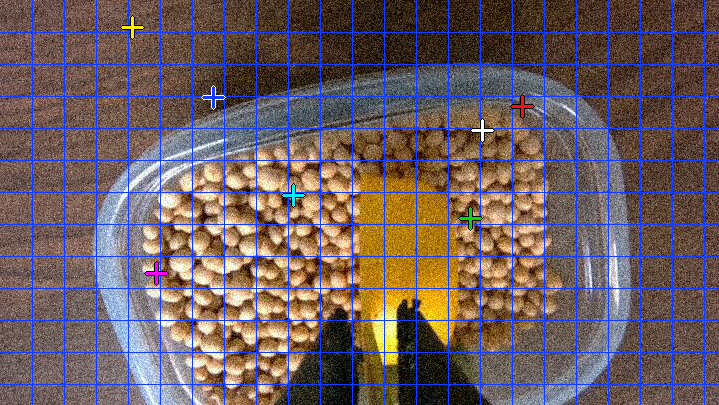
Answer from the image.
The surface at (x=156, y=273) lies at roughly 130 mm from the camera.
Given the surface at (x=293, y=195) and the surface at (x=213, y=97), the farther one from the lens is the surface at (x=213, y=97).
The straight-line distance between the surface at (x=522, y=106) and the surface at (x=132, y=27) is 161 mm.
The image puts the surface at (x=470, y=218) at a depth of 153 mm.
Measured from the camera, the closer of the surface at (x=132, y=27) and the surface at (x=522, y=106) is the surface at (x=522, y=106).
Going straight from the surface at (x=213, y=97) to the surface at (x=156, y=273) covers 86 mm.
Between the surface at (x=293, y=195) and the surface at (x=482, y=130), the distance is 68 mm.
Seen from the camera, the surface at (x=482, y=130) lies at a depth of 140 mm.
